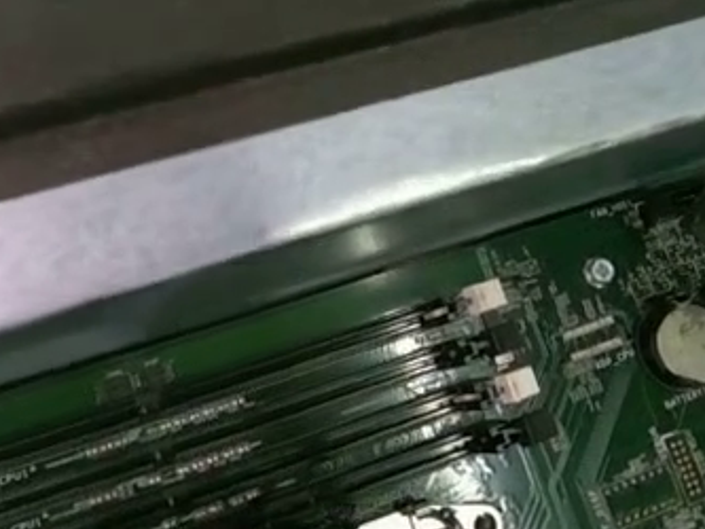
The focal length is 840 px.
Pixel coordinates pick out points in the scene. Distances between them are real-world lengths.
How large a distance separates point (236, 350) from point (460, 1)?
0.494 ft

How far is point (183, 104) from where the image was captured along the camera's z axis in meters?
0.047

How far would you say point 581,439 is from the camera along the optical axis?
8.46 inches

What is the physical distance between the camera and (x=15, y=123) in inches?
1.71

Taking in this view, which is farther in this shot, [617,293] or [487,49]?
[617,293]

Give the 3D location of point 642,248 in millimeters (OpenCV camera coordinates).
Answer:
(75, -4, 230)

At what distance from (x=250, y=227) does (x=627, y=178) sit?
18.6 cm

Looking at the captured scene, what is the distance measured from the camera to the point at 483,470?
0.206m

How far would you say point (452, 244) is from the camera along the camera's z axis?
207mm

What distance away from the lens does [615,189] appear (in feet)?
0.731

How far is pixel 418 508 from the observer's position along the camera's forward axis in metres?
0.198

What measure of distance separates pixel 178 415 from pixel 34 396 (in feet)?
0.106

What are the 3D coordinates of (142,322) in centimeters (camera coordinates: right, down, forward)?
(-4.5, 1.3, 17.8)

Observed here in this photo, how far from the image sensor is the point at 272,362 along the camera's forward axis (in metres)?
0.196

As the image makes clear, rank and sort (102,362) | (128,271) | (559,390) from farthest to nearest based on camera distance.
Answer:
(559,390) → (102,362) → (128,271)

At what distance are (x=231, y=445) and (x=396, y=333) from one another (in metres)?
0.047

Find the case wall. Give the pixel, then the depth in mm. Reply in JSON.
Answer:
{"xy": [217, 193], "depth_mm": 47}

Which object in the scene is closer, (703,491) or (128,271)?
(128,271)
